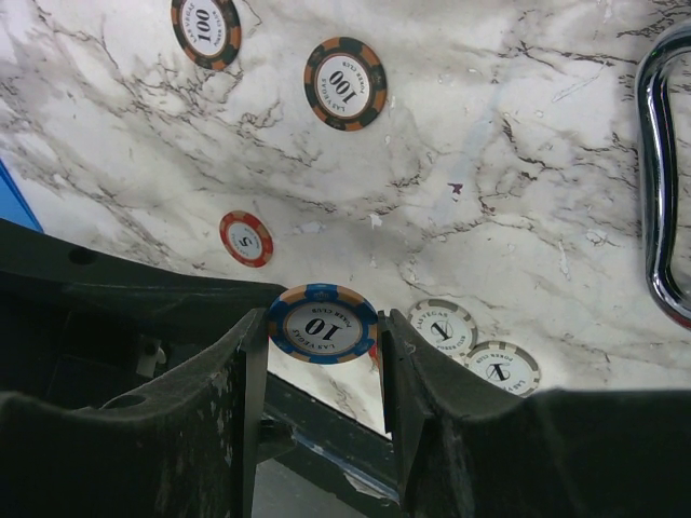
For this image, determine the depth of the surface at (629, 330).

19.4 cm.

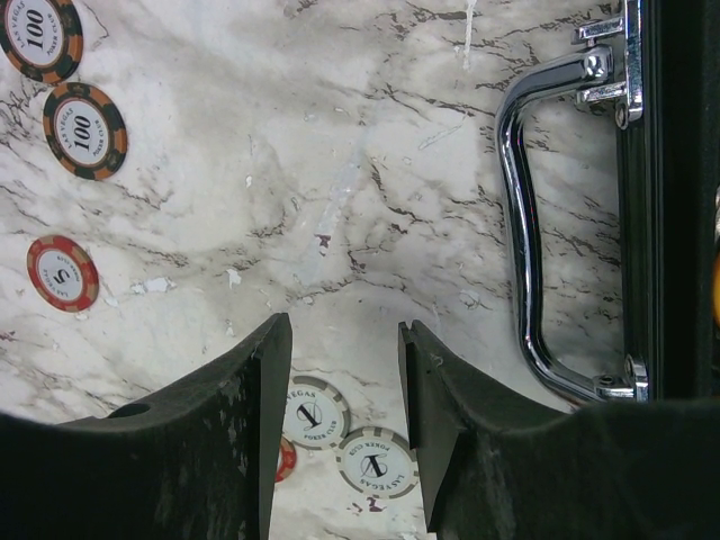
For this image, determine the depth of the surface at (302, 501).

23.1 cm.

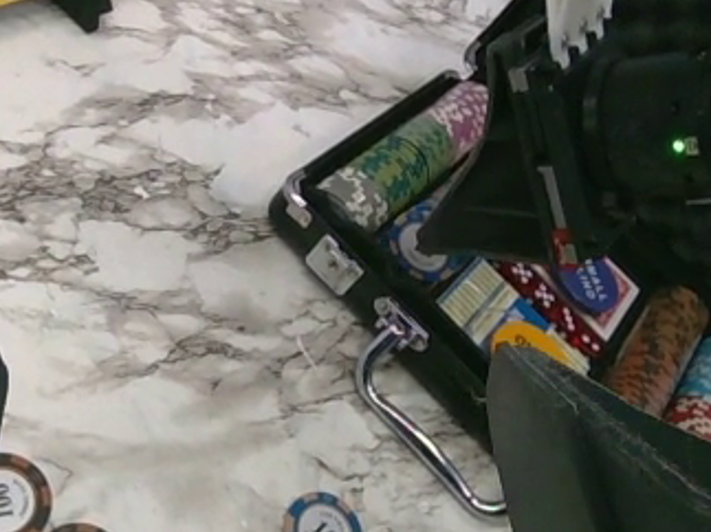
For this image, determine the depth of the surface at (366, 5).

65.5 cm.

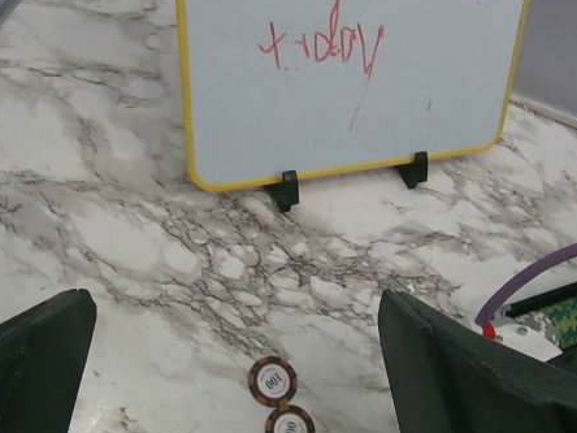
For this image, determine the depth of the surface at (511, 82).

54.7 cm.

